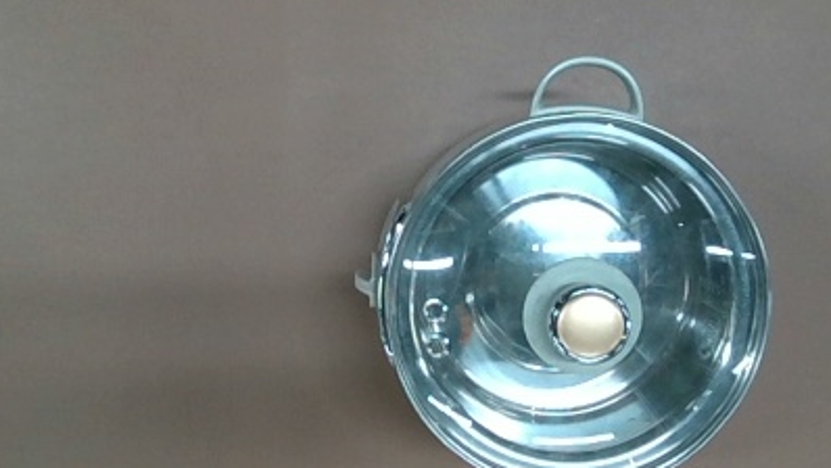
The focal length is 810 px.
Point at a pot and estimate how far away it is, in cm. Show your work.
Position in the image: (566, 283)
Edge pixels: (428, 423), (722, 178)
Size in the image = √((722 − 428)² + (423 − 178)²) = 383 px
Physical size ≈ 24.1 cm
Depth = focal length × physical size ÷ size in the image = 810 × 24.1 ÷ 383 = 51.0 cm
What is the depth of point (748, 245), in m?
0.516
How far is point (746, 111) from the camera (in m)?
0.623
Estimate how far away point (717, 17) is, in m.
0.617
